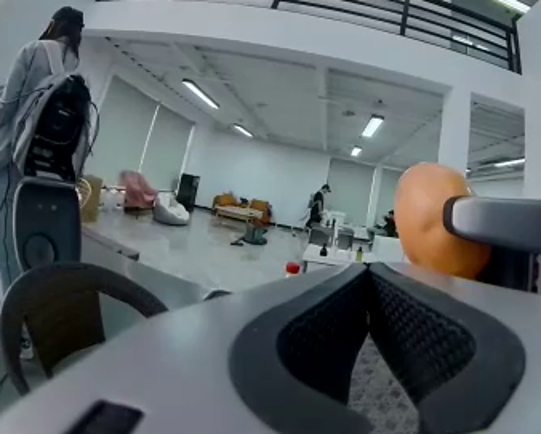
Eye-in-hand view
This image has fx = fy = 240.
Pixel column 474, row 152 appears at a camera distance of 386.0 cm.
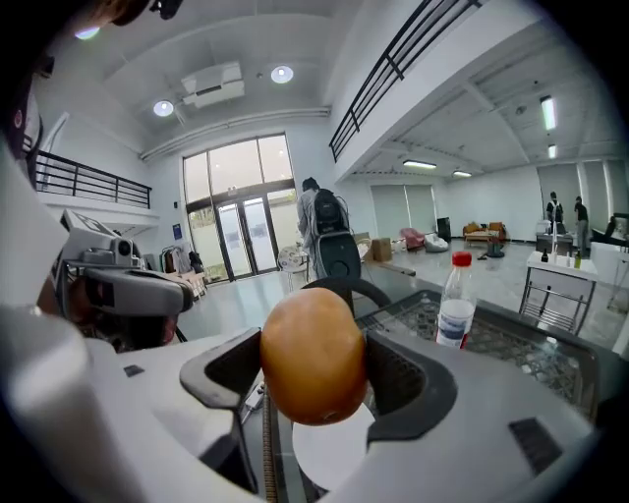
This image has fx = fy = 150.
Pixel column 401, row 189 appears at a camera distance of 474.9 cm.
